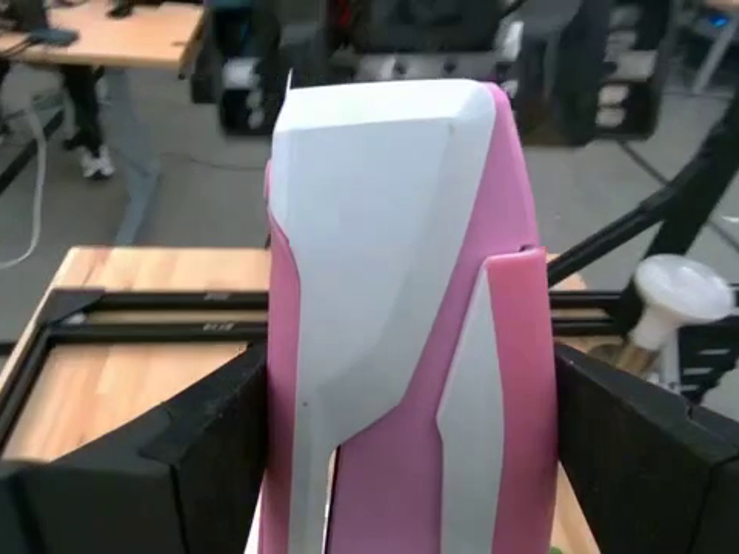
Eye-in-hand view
<question>Quick one: depth of the point at (196, 347)?</question>
<answer>roughly 59.5 centimeters</answer>
<question>What depth would a depth sensor at the camera report for the point at (661, 500)?</question>
<answer>roughly 6.8 centimeters</answer>
<question>When you look at this photo, can you tell me which of the two, the point at (288, 270) or the point at (701, 473), is positioned farther away from the camera that took it?</question>
<answer>the point at (288, 270)</answer>
<question>depth of the point at (242, 303)</question>
<answer>roughly 63.9 centimeters</answer>
<question>quick q: the point at (105, 123) under 580 centimeters from the cam? Reply YES or NO.</question>
<answer>YES</answer>
